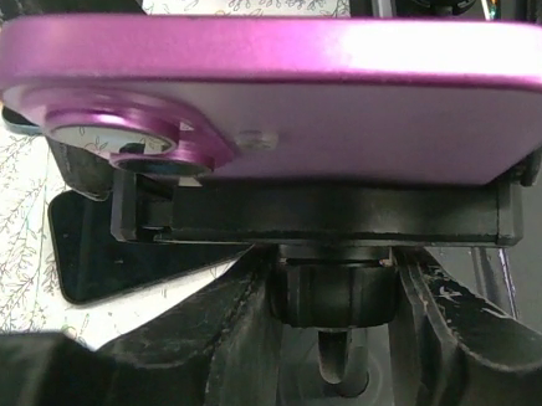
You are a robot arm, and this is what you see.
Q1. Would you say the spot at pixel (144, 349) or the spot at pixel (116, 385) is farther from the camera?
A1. The spot at pixel (144, 349) is more distant.

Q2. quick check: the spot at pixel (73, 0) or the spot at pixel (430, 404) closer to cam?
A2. Going with the spot at pixel (430, 404).

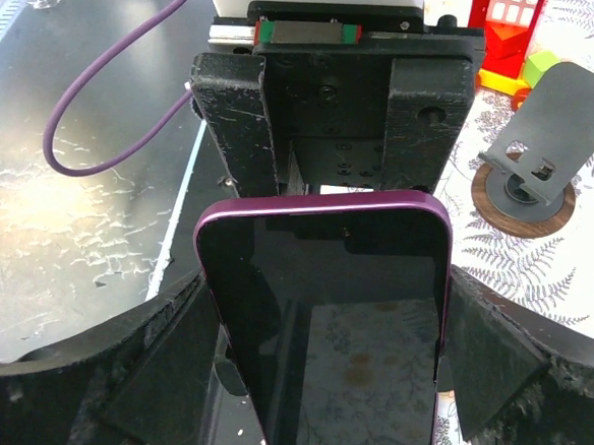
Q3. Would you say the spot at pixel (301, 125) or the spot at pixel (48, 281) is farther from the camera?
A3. The spot at pixel (48, 281) is more distant.

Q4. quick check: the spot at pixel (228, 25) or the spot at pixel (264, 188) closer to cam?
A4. Going with the spot at pixel (228, 25).

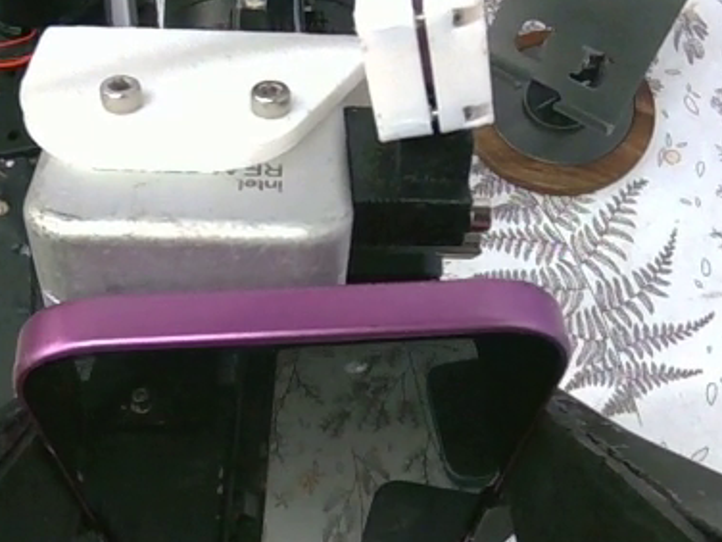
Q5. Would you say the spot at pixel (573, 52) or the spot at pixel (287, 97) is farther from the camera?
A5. The spot at pixel (573, 52) is more distant.

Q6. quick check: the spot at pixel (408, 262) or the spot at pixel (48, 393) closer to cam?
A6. Going with the spot at pixel (48, 393).

